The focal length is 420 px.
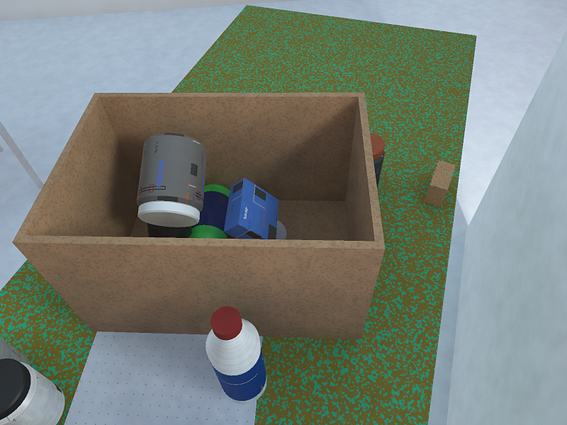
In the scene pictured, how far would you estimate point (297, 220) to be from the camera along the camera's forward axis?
28.27 inches

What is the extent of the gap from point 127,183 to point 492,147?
1.766 meters

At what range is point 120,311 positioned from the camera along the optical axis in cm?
55.0

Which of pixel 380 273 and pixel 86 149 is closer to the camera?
pixel 86 149

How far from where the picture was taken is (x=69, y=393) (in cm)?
55.1

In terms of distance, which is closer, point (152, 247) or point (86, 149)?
point (152, 247)

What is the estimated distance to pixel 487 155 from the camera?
1915 millimetres

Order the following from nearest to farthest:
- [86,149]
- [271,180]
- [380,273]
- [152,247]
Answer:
[152,247] → [86,149] → [380,273] → [271,180]

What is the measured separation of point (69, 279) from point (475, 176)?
173.9 centimetres

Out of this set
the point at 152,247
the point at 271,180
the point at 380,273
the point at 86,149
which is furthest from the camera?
the point at 271,180

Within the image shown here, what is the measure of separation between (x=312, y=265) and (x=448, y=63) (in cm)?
79.1

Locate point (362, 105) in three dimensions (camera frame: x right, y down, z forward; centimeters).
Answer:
(10.5, -14.3, 56.3)

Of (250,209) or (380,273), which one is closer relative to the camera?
(250,209)

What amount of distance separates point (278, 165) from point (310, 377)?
323 millimetres

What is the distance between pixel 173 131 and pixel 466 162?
1595mm

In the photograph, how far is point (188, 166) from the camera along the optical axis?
0.558 m

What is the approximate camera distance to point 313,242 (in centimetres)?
42.3

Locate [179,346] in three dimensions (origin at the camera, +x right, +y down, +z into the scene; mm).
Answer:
(-144, 185, 587)

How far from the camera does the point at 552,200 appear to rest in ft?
2.759

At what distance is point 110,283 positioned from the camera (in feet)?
1.621

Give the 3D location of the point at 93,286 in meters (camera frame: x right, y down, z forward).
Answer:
(-0.226, 0.088, 0.501)

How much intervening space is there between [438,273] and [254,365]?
337 mm

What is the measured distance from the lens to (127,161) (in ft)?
2.263
